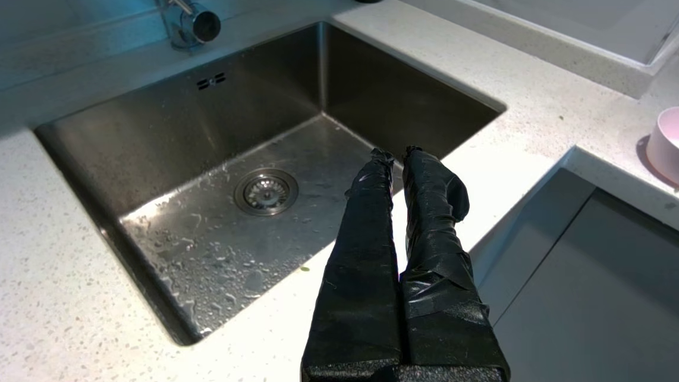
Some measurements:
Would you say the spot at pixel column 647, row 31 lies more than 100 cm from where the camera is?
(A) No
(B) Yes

A

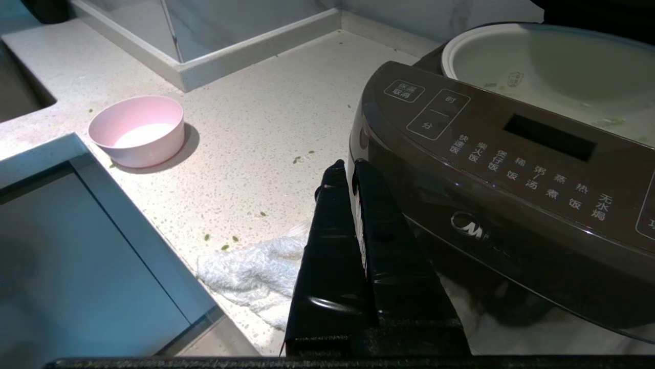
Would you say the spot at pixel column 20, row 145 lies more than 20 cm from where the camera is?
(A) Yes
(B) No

A

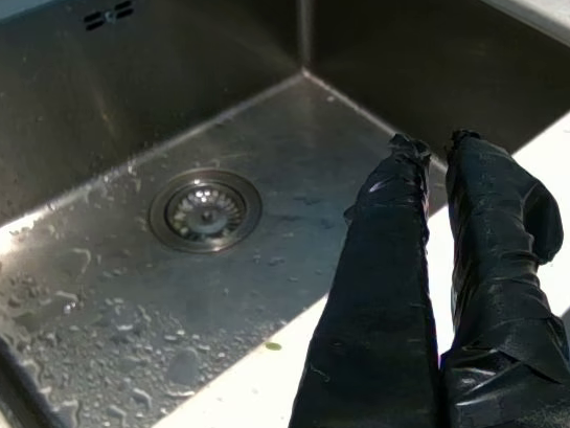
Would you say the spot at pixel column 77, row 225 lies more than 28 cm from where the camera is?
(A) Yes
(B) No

A

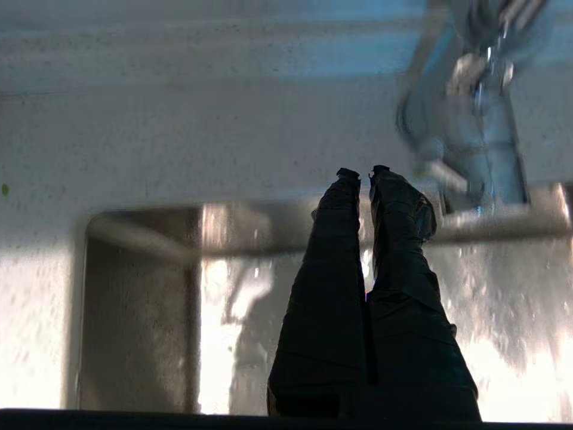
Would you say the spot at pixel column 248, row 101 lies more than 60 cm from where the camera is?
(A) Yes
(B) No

B

